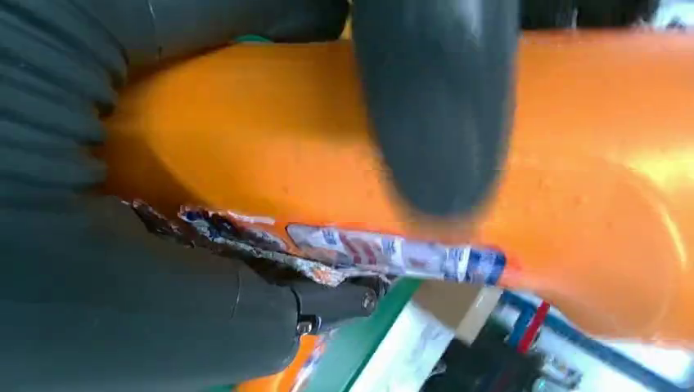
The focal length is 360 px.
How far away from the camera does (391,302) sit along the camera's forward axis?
73.2cm

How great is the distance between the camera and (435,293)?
0.780m

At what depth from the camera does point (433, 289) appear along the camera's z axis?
0.784 metres
